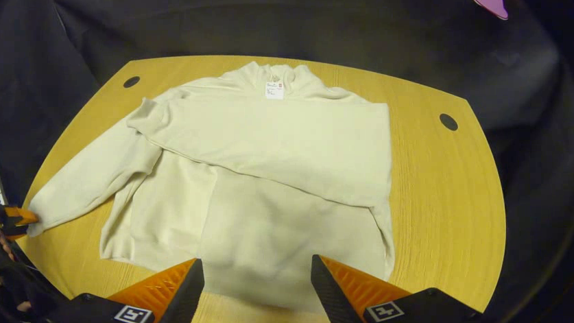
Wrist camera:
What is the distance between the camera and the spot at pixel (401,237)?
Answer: About 28.4 centimeters.
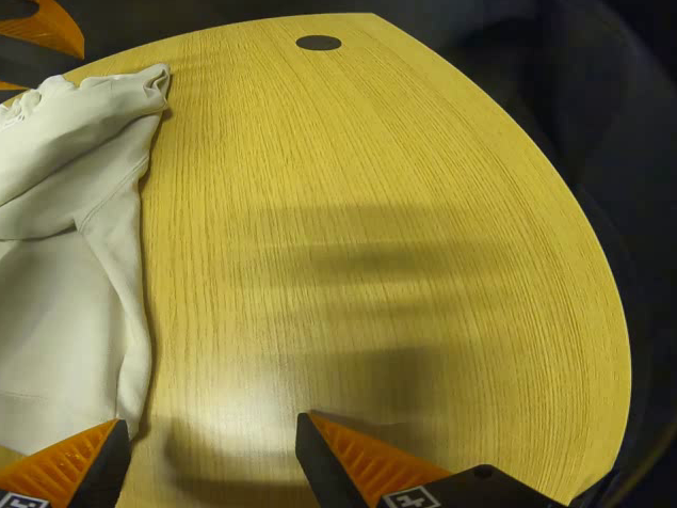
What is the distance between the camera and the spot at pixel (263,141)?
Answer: About 25.6 centimeters.
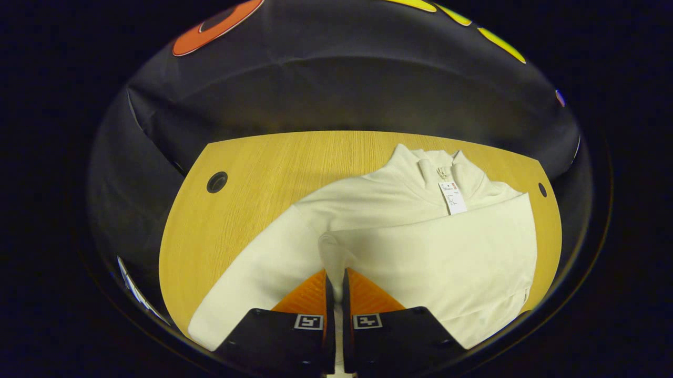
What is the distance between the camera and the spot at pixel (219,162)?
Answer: About 30.8 centimeters.
